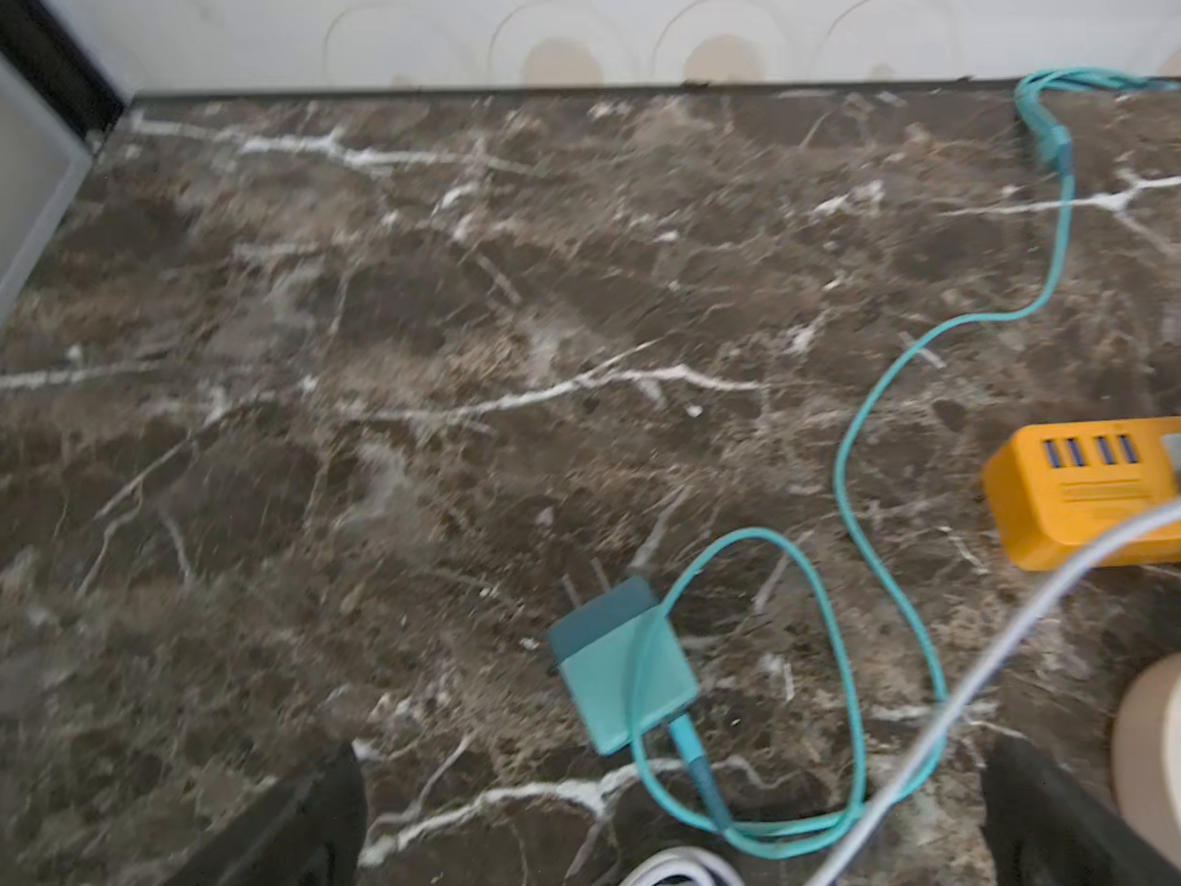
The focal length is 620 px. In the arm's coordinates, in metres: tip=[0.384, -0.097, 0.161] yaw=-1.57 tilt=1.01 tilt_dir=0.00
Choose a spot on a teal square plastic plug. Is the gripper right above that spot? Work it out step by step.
Teal square plastic plug: at (601, 633)
Spot straight below the gripper: (660, 805)
Gap right in the image ≈ -0.022 m
Gap up in the image ≈ 0.050 m
Image right, in the arm's axes = (cos(yaw), sin(yaw)) = (cos(-1.57), sin(-1.57)) = (0.001, -1.000)
Image up, in the arm's axes = (-sin(yaw), cos(yaw)) = (1.000, 0.001)
Move = gap right × image right + gap up × image up = -0.022 × (0.001, -1.000) + 0.050 × (1.000, 0.001) = (0.050, 0.022) m
Target = tip + move = (0.384, -0.097) + (0.050, 0.022) = (0.434, -0.075) m
Length of the move = √(0.050² + 0.022²) = 0.055 m
Lined up (within 0.02 m)? 0.055 ≥ 0.02, so no
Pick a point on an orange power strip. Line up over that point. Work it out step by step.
Orange power strip: at (1071, 478)
Spot straight below the gripper: (660, 805)
Gap right in the image ≈ 0.164 m
Gap up in the image ≈ 0.104 m
Image right, in the arm's axes = (cos(yaw), sin(yaw)) = (cos(-1.57), sin(-1.57)) = (0.001, -1.000)
Image up, in the arm's axes = (-sin(yaw), cos(yaw)) = (1.000, 0.001)
Move = gap right × image right + gap up × image up = 0.164 × (0.001, -1.000) + 0.104 × (1.000, 0.001) = (0.104, -0.164) m
Target = tip + move = (0.384, -0.097) + (0.104, -0.164) = (0.488, -0.261) m
Length of the move = √(0.104² + (-0.164)²) = 0.194 m
Lined up already (within 0.02 m)? 0.194 ≥ 0.02, so no
